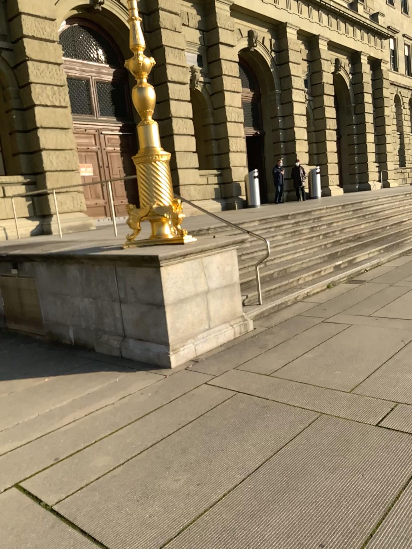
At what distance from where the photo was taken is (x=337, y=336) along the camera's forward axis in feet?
15.4

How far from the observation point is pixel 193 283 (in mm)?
4910

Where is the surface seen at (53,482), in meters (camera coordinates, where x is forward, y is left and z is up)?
(2.69, 0.89, -1.25)

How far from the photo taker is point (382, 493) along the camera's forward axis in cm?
227

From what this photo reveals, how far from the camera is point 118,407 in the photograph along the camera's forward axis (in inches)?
144

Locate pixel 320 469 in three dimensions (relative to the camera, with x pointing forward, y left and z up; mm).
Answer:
(2529, -630, -1106)

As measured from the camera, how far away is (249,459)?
271 centimetres

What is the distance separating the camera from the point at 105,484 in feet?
8.60

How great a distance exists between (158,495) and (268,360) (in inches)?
82.3

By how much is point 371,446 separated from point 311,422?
45 cm

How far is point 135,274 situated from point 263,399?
1.94 meters

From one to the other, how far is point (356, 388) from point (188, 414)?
128 centimetres

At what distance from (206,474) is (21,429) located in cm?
158

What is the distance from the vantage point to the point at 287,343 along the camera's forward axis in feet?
15.6

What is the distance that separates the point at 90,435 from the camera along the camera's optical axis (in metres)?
3.23

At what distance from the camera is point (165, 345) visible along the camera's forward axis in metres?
4.62

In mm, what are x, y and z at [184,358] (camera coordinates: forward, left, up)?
(4793, 214, -934)
